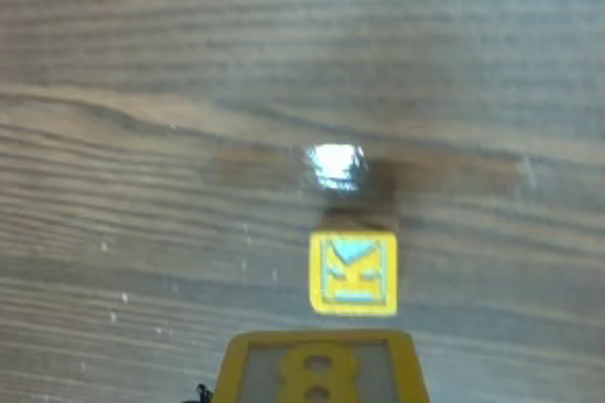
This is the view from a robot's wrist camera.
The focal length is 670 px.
Could you tell me the width of the yellow cube at (352, 257)? Use millimetres. -> approximately 30 millimeters
Range to the yellow cube at (352, 257)? Use millimetres. -> approximately 233 millimeters
